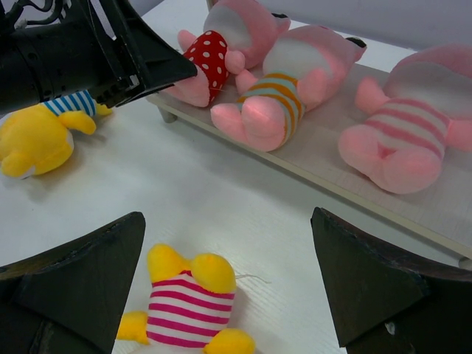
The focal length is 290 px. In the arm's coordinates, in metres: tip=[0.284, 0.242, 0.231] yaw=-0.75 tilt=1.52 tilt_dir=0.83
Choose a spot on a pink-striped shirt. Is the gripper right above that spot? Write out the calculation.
Pink-striped shirt: pixel (187, 315)
Spot straight below the gripper: (262, 311)
Error right in the image ≈ -0.061 m
Error up in the image ≈ -0.016 m
Image right, in the arm's axes = (cos(yaw), sin(yaw)) = (cos(-0.75), sin(-0.75)) = (0.732, -0.682)
Image up, in the arm's axes = (-sin(yaw), cos(yaw)) = (0.682, 0.732)
Move = error right * image right + error up * image up = -0.061 * (0.732, -0.682) + (-0.016) * (0.682, 0.732) = (-0.056, 0.030) m
Target = tip + move = (0.284, 0.242) + (-0.056, 0.030) = (0.228, 0.272) m
Distance to move = sqrt((-0.056)^2 + 0.030^2) = 0.064 m
Lined up (within 0.02 m)? 0.064 >= 0.02, so no
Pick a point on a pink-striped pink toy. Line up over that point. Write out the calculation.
Pink-striped pink toy: pixel (420, 114)
Spot straight below the gripper: (262, 311)
Error right in the image ≈ 0.164 m
Error up in the image ≈ 0.129 m
Image right, in the arm's axes = (cos(yaw), sin(yaw)) = (cos(-0.75), sin(-0.75)) = (0.732, -0.682)
Image up, in the arm's axes = (-sin(yaw), cos(yaw)) = (0.682, 0.732)
Move = error right * image right + error up * image up = 0.164 * (0.732, -0.682) + 0.129 * (0.682, 0.732) = (0.208, -0.017) m
Target = tip + move = (0.284, 0.242) + (0.208, -0.017) = (0.492, 0.225) m
Distance to move = sqrt(0.208^2 + (-0.017)^2) = 0.209 m
Lined up before the move (within 0.02 m)? 0.209 >= 0.02, so no
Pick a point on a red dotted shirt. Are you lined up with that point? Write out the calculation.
Red dotted shirt: pixel (207, 51)
Spot straight below the gripper: (262, 311)
Error right in the image ≈ -0.039 m
Error up in the image ≈ 0.266 m
Image right, in the arm's axes = (cos(yaw), sin(yaw)) = (cos(-0.75), sin(-0.75)) = (0.732, -0.682)
Image up, in the arm's axes = (-sin(yaw), cos(yaw)) = (0.682, 0.732)
Move = error right * image right + error up * image up = -0.039 * (0.732, -0.682) + 0.266 * (0.682, 0.732) = (0.153, 0.221) m
Target = tip + move = (0.284, 0.242) + (0.153, 0.221) = (0.437, 0.463) m
Distance to move = sqrt(0.153^2 + 0.221^2) = 0.269 m
Lined up (within 0.02 m)? 0.269 >= 0.02, so no
